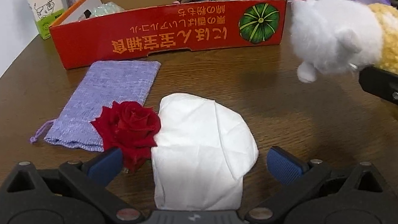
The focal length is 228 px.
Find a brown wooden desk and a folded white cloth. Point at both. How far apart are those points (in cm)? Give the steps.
Brown wooden desk: pixel (303, 121), depth ≈ 20.0 cm
Folded white cloth: pixel (202, 151), depth ≈ 16.5 cm
Offset in the image plane ≈ 9.9 cm
Depth offset = 20.0 - 16.5 = 3.5 cm
Total distance = √(offset in the image plane² + depth offset²) = √(9.9² + 3.5²) = 10.5 cm
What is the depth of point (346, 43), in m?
0.105
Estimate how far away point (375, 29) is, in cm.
11.1
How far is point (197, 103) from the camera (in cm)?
20.1
